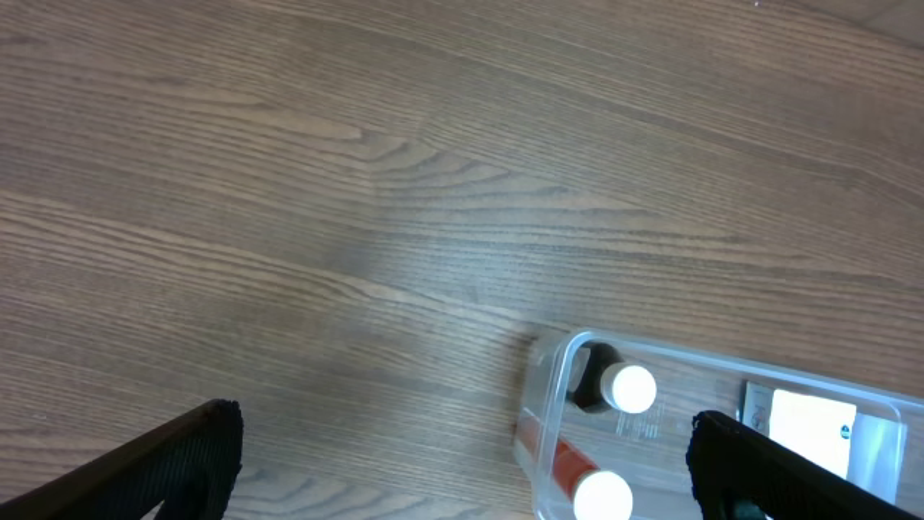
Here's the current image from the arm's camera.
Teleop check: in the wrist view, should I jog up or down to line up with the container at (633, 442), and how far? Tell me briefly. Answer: Around 9.9 in down, I think.
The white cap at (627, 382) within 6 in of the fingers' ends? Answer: No
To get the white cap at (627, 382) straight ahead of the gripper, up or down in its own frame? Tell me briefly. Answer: Shift down.
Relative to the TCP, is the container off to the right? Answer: Yes
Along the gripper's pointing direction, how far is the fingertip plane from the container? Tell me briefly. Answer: Roughly 9.0 in ahead of the tips.
